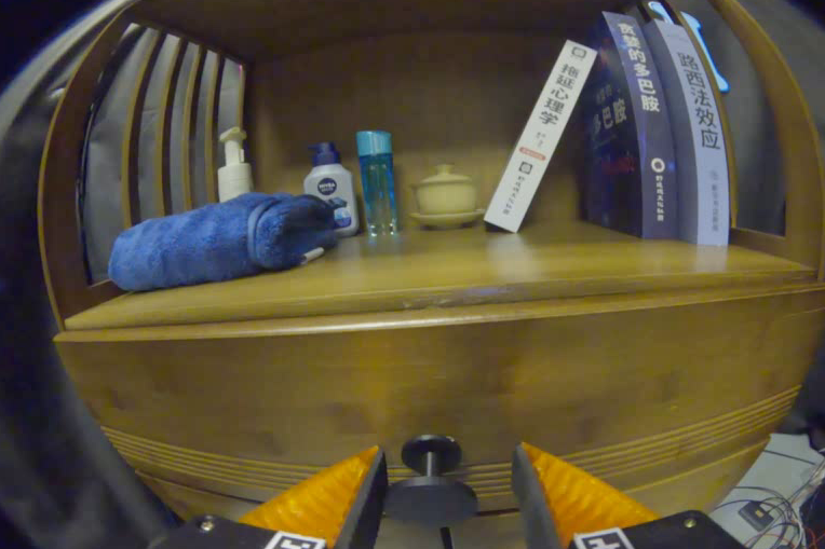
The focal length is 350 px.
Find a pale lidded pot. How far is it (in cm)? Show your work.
Location: (446, 195)
Opposite edges: (413, 200), (478, 193)
Size in the image = √((478 − 413)² + (200 − 193)²) = 65 px
Real size ≈ 7.1 cm
Distance = focal length × real size / size in the image = 350 × 7.1 / 65 = 38.2 cm
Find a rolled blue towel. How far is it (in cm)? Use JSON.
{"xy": [219, 239], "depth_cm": 18.2}
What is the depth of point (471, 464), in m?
0.15
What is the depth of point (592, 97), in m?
0.29
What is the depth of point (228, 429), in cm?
14.2
